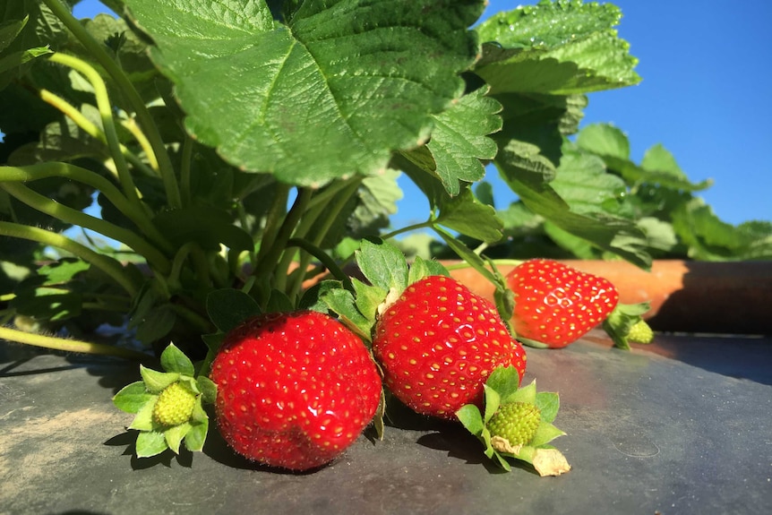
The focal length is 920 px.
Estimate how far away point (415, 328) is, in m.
0.212
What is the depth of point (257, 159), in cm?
16.3
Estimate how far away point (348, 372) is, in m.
0.197
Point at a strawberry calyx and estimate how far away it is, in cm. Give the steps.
Pixel: (527, 411)
Endpoints: (484, 387), (562, 473)
Size in pixels = √((562 - 484)² + (473 - 387)²) = 116 px
Physical size ≈ 2.5 cm
Depth = focal length · physical size / size in pixels = 920 · 2.5 / 116 = 19.8 cm
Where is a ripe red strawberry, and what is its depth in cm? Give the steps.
Pixel: (294, 390)
Endpoints: (217, 391), (380, 386)
Size in pixels = √((380 - 217)² + (391 - 386)²) = 163 px
Physical size ≈ 3.4 cm
Depth = focal length · physical size / size in pixels = 920 · 3.4 / 163 = 19.2 cm
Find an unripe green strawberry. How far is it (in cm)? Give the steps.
Pixel: (515, 422)
Endpoints: (488, 428), (540, 416)
Size in pixels = √((540 - 488)² + (428 - 416)²) = 53 px
Physical size ≈ 1.1 cm
Depth = focal length · physical size / size in pixels = 920 · 1.1 / 53 = 19.1 cm
